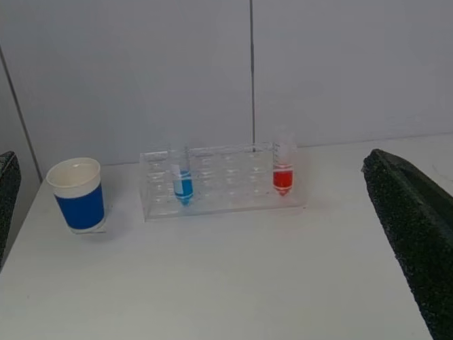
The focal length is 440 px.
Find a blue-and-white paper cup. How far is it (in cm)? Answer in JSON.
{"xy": [79, 196], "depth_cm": 62.5}
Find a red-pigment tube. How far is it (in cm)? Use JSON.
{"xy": [283, 177], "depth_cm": 63.1}
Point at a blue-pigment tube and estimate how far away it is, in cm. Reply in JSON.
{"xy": [182, 185], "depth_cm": 66.3}
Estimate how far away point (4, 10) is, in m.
0.692
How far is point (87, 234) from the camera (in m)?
0.666
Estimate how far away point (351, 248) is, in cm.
56.9
